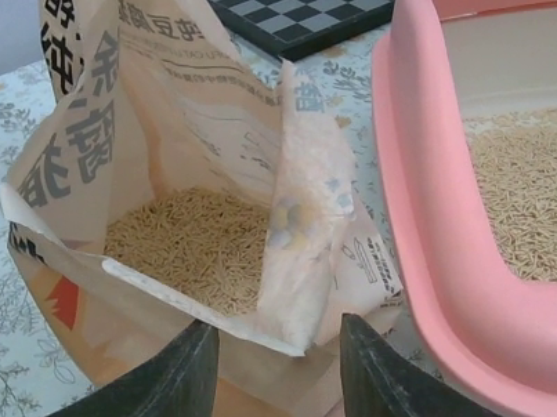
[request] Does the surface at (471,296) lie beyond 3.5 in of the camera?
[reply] yes
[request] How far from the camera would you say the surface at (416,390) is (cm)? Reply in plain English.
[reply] The camera is separated from the surface at (416,390) by 8.9 cm.
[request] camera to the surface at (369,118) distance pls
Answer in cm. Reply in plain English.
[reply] Relative to the camera, the surface at (369,118) sits at a depth of 50.7 cm.
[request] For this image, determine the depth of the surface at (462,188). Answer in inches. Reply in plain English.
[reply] Looking through the camera, the surface at (462,188) is about 9.7 in away.
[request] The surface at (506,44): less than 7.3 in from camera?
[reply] no
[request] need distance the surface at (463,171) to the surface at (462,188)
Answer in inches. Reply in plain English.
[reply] The distance from the surface at (463,171) to the surface at (462,188) is 0.3 in.
